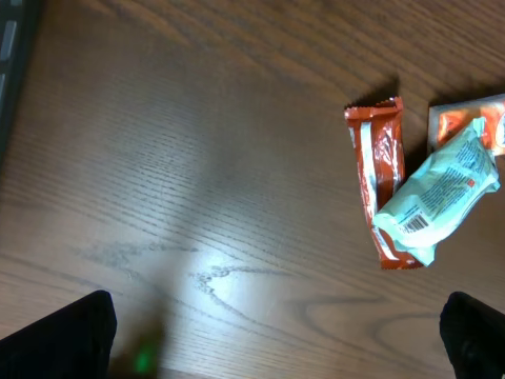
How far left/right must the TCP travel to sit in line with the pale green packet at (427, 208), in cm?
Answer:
12.9cm to the right.
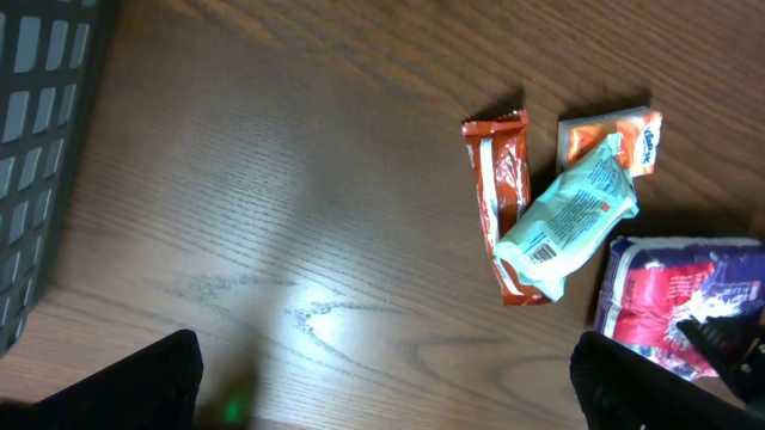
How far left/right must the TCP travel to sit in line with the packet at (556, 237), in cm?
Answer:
12.8cm to the right.
